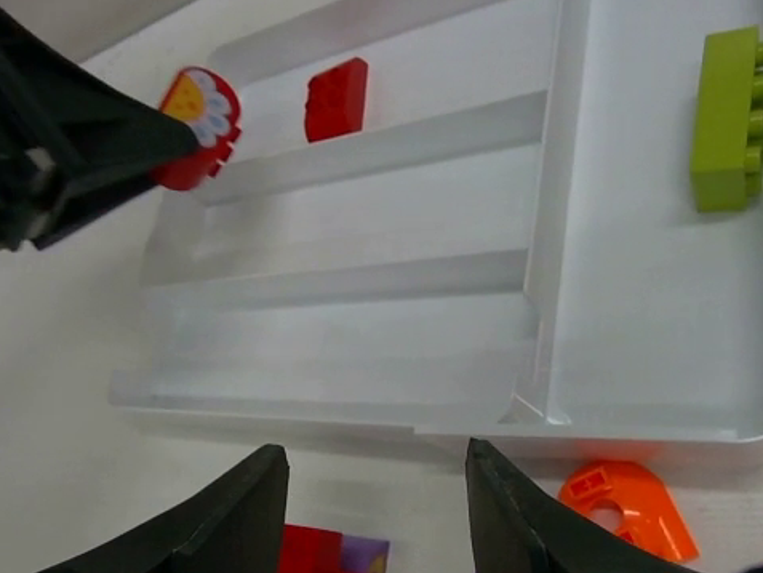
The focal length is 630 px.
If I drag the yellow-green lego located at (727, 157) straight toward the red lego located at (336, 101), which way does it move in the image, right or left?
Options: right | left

left

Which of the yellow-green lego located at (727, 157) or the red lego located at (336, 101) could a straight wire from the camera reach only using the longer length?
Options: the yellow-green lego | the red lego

the red lego

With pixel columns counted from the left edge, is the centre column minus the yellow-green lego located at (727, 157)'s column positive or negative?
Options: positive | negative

negative

